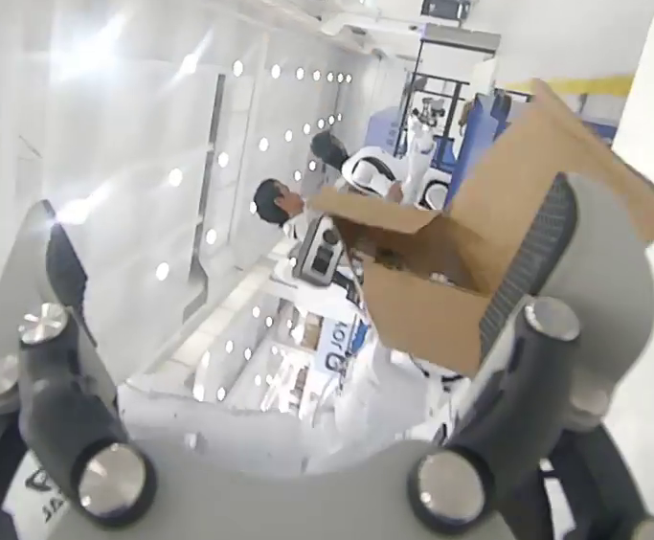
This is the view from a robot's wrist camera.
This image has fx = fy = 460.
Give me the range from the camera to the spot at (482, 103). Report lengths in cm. 130.7 centimeters
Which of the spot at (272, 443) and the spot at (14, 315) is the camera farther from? The spot at (272, 443)
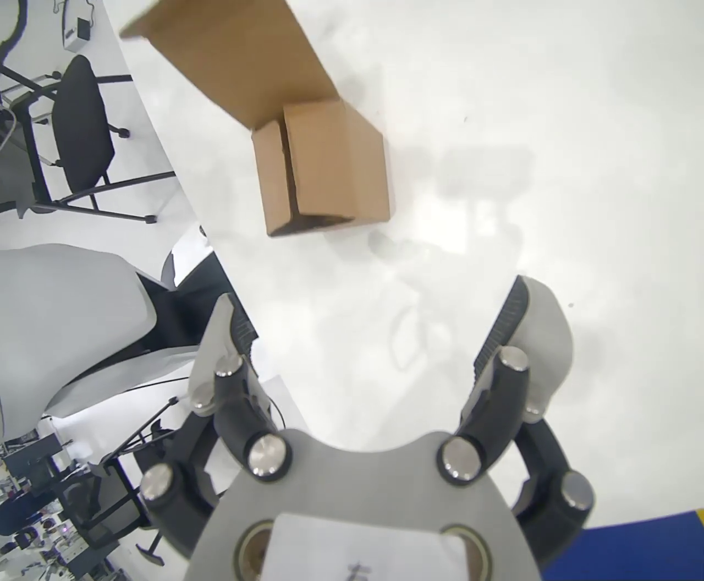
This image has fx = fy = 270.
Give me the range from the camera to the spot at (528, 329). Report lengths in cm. 7.9 centimeters
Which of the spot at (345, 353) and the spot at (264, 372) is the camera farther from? The spot at (264, 372)
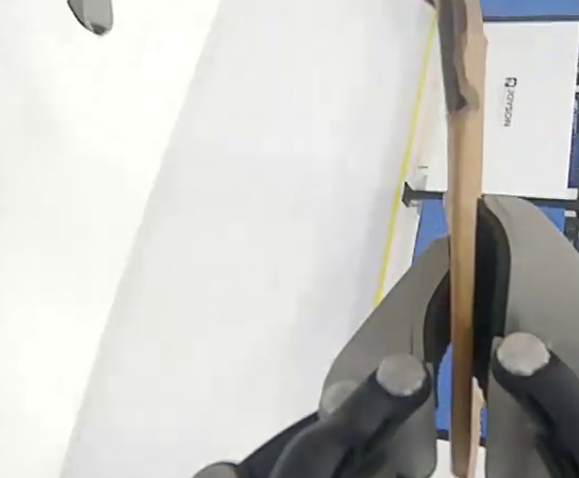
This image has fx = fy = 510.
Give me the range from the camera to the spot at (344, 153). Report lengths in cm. 280.8 centimeters
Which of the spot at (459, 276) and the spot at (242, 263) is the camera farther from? The spot at (242, 263)
